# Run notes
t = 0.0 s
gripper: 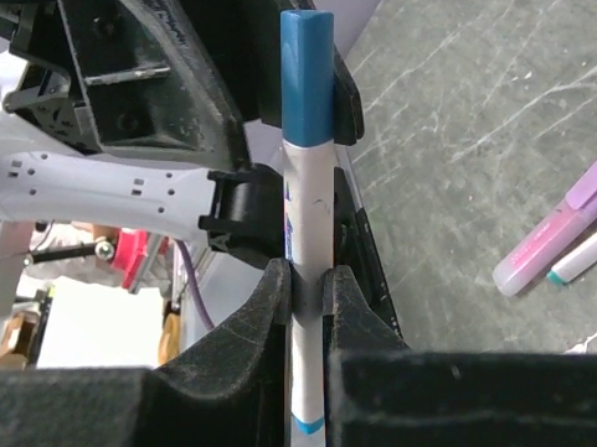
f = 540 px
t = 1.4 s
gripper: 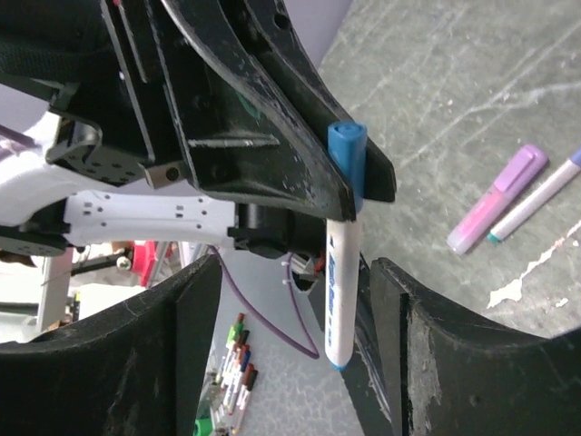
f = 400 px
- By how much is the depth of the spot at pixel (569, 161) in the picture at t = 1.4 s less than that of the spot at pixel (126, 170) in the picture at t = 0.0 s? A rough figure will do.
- 192mm.
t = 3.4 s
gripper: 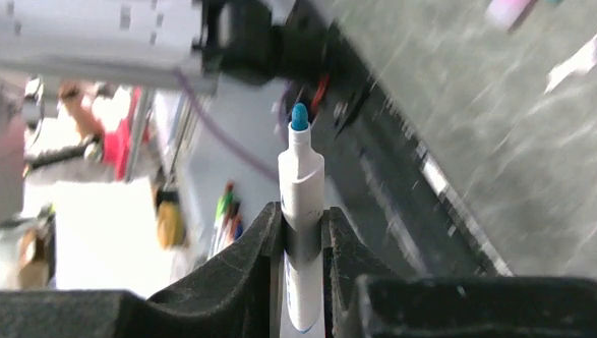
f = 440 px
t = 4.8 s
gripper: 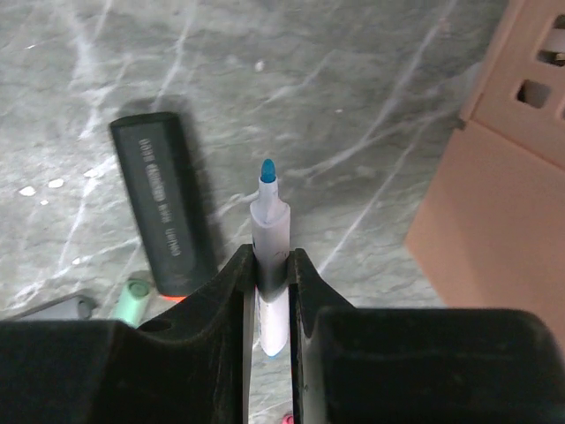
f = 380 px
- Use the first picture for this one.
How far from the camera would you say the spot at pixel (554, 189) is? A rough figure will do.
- 344mm.
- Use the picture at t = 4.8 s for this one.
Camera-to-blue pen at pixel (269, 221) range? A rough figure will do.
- 126mm.
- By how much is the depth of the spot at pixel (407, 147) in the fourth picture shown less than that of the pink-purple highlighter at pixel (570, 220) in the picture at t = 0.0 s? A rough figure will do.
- 151mm.
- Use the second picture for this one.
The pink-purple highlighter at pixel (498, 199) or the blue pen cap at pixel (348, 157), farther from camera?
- The pink-purple highlighter.
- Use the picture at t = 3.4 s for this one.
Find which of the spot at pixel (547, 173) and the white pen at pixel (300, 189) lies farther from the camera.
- The spot at pixel (547, 173).
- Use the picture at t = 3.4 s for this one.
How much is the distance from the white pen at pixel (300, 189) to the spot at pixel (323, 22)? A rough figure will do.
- 424mm.
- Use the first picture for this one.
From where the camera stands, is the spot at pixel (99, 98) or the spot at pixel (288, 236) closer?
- The spot at pixel (288, 236).
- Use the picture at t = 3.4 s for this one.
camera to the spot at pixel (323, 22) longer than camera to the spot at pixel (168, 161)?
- No.
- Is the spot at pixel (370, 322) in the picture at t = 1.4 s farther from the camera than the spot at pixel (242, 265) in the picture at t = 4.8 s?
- Yes.
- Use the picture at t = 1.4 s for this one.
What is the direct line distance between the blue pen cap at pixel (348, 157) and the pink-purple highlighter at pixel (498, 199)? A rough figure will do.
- 277mm.
